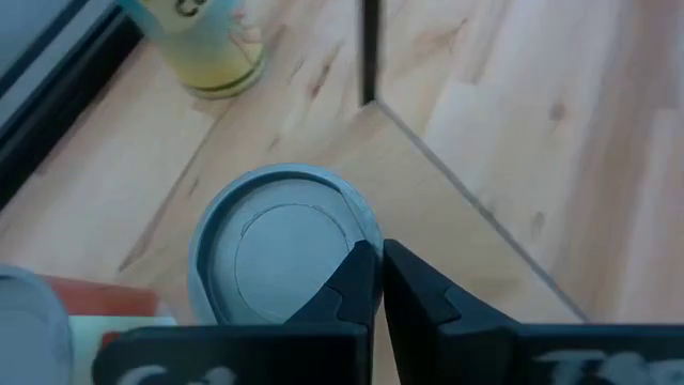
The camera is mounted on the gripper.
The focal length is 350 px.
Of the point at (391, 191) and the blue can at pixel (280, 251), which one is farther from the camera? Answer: It would be the point at (391, 191).
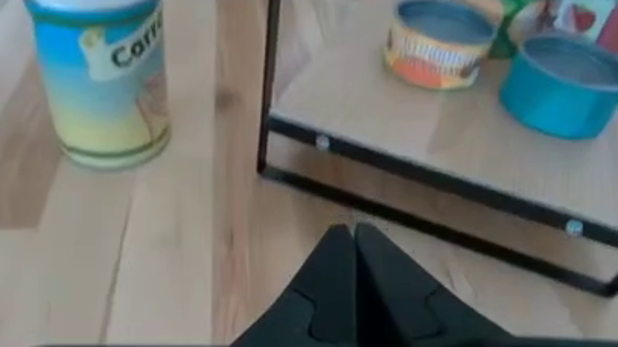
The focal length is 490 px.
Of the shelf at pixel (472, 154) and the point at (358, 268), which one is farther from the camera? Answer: It would be the shelf at pixel (472, 154).
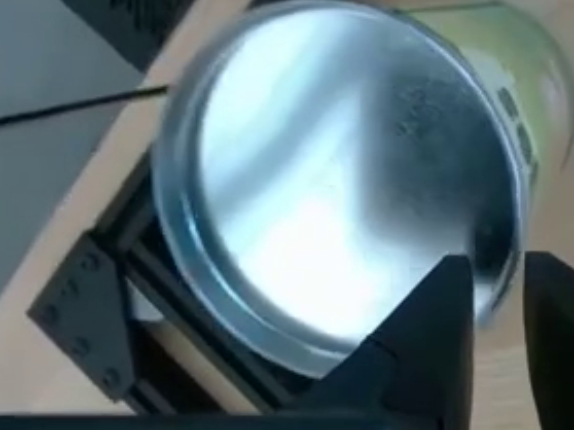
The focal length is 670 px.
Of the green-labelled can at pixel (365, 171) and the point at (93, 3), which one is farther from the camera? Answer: It would be the point at (93, 3).
